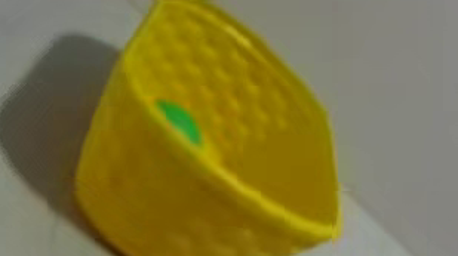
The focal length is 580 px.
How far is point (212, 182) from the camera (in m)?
0.325
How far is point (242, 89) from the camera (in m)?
0.532
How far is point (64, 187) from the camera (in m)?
0.409
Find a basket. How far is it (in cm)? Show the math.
Pixel: (209, 209)
Edges: (106, 90), (337, 234)
Size in pixels = √((337 - 106)² + (234 - 90)²) = 272 px
Physical size ≈ 17.5 cm
Distance = focal length × physical size / size in pixels = 580 × 17.5 / 272 = 37.3 cm
